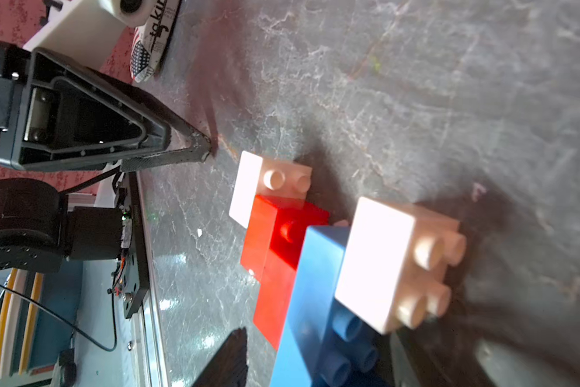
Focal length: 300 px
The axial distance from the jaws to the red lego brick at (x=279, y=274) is 3 cm.
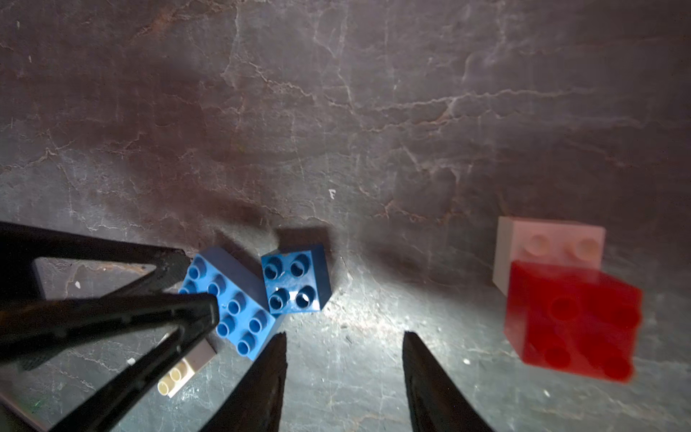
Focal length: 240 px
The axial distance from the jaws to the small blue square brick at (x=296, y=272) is 4 cm.
